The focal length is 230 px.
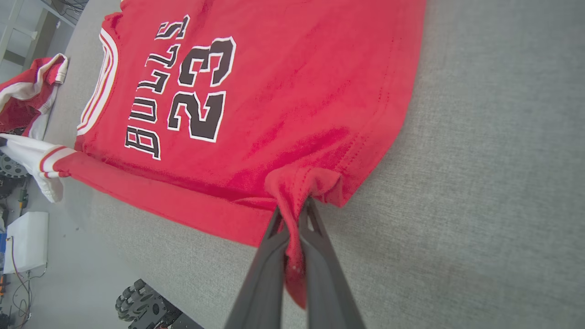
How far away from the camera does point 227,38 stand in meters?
0.190

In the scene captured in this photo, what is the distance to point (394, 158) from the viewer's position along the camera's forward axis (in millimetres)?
130

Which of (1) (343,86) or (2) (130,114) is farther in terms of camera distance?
(2) (130,114)

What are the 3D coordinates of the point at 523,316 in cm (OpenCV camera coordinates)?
(10.9, 6.4, 10.1)

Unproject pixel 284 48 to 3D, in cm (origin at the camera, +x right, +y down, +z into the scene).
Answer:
(-0.7, -9.7, 16.2)

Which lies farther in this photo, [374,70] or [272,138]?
[272,138]

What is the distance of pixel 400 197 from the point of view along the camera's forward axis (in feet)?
0.417

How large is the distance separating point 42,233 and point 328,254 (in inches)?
69.45

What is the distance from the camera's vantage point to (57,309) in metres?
1.024

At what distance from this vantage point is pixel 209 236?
7.43 inches

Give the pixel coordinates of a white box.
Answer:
(25, 242)

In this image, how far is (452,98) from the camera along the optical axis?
0.399 feet

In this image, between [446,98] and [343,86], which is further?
[343,86]

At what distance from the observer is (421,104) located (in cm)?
12.8

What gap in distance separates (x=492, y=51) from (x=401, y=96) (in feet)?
0.165

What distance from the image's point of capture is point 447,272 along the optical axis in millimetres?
115

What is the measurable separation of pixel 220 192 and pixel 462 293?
169mm

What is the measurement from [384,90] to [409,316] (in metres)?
0.130
